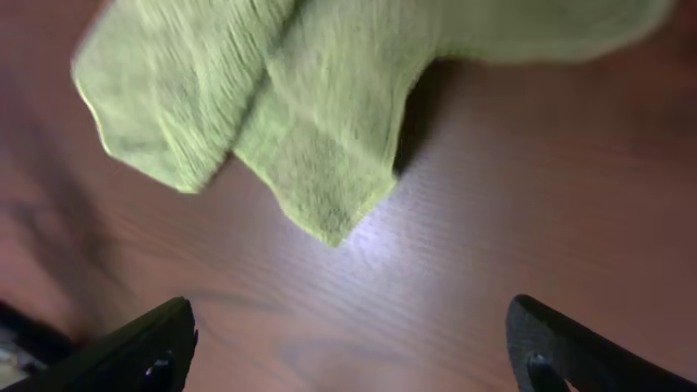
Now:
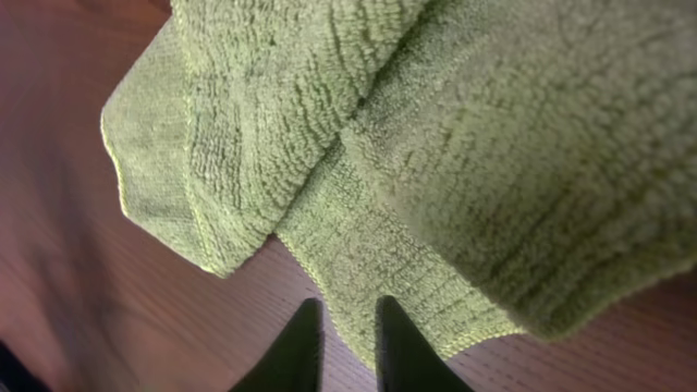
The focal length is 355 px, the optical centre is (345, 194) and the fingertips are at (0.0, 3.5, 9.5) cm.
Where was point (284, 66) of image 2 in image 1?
[220, 20]
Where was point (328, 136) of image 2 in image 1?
[258, 71]
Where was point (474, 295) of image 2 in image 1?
[370, 171]
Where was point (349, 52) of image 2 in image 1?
[261, 11]
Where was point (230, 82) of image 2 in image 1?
[181, 34]
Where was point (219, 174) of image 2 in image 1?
[184, 107]
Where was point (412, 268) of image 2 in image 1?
[328, 158]
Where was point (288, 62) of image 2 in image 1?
[222, 17]
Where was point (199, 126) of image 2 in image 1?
[161, 70]
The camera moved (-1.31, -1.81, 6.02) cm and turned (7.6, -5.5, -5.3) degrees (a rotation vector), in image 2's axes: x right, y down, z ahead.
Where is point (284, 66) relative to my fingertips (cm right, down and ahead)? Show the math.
Match in image 1: (220, 20)
Lens distortion: small
Corrected for the turn = (220, 20) rotated by (-7.6, 5.5, 5.3) degrees = (276, 70)
Disparity in x = 276 - 284 = -8 px, too small to triangulate
Estimated depth: about 10.5 cm
Right of the camera = (x - centre x) * depth / focal length = (284 - 345) * 10.5 / 355 = -1.8 cm
Down from the camera = (y - centre y) * depth / focal length = (66 - 194) * 10.5 / 355 = -3.8 cm
From the fingertips = (right, down, depth) - fingertips = (-1.8, -3.8, 10.5) - (0.0, 3.5, 9.5) = (-1.8, -7.3, 1.0) cm
If I closed now, would that point be between the fingertips? no
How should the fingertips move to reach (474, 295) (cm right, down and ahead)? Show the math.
Match in image 1: (370, 171)
Lens distortion: small
Corrected for the turn = (370, 171) rotated by (-7.6, 5.5, 5.3) degrees = (404, 222)
Disparity in y = 222 - 295 = -73 px
Pixels from centre = 222 - 194 = 28 px
Depth = (focal length * move down - pixels from centre * move ahead) / disparity = (355 * (-1.81) - 28 * 6.02) / (-73) = (-642.55 - 168.56) / (-73) = -811.11 / (-73) = 11.1 cm
Right of the camera = (x - centre x) * depth / focal length = (474 - 345) * 11.1 / 355 = 4.0 cm
Down from the camera = (y - centre y) * depth / focal length = (295 - 194) * 11.1 / 355 = 3.2 cm
From the fingertips = (right, down, depth) - fingertips = (4.0, 3.2, 11.1) - (0.0, 3.5, 9.5) = (4.0, -0.3, 1.6) cm
If I closed now, would that point be between the fingertips? no
